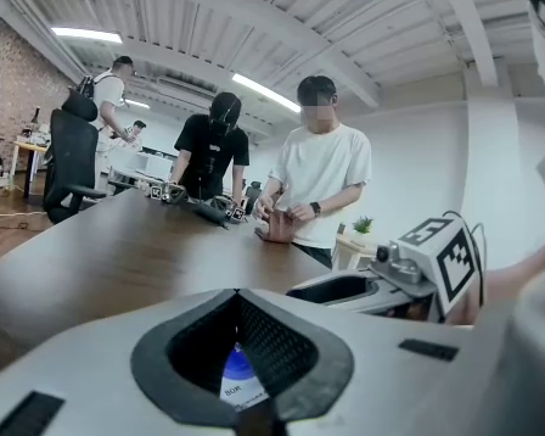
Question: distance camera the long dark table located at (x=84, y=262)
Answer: around 0.6 ft

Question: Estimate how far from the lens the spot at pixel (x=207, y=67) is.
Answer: around 8.1 ft

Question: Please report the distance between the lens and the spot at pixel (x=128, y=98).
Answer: around 11.1 ft

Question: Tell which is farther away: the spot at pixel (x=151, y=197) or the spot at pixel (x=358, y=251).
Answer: the spot at pixel (x=358, y=251)

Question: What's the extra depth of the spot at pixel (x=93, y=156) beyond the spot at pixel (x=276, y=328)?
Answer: around 2.6 ft

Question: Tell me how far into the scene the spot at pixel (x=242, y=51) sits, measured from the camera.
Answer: around 7.0 ft

